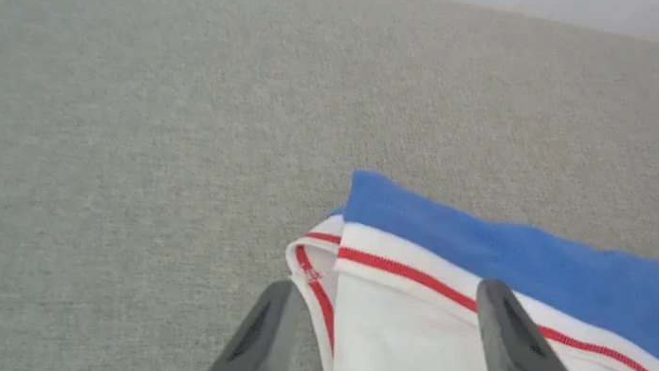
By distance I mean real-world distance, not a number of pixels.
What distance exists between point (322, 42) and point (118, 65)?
0.368 ft

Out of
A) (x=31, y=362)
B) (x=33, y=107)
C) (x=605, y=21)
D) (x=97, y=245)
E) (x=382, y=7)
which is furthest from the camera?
(x=605, y=21)

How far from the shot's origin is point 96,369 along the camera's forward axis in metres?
0.168

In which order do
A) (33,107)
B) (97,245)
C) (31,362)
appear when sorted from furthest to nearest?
(33,107) → (97,245) → (31,362)

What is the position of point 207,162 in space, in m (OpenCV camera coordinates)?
(-0.054, -0.010, 0.225)

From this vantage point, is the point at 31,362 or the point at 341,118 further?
the point at 341,118

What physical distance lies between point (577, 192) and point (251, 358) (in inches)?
8.56

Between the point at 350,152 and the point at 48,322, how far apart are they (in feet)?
0.463

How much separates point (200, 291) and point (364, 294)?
6.3 centimetres

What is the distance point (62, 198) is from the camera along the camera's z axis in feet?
0.676

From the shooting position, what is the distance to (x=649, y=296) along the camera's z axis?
191mm

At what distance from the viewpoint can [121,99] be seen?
0.804ft

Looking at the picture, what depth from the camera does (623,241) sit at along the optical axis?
22.0cm

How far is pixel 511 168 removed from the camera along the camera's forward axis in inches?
9.62

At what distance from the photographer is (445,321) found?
0.168 m

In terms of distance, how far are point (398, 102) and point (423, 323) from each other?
0.457ft

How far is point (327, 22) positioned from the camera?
0.313 m

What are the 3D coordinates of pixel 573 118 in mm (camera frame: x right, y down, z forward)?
(150, -43, 276)

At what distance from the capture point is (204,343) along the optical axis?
175 mm

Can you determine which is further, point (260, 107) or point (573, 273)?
point (260, 107)

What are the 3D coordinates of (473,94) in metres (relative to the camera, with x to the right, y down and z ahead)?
(0.087, -0.056, 0.281)

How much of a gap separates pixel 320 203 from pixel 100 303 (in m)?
0.093

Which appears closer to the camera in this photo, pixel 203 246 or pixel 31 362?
pixel 31 362
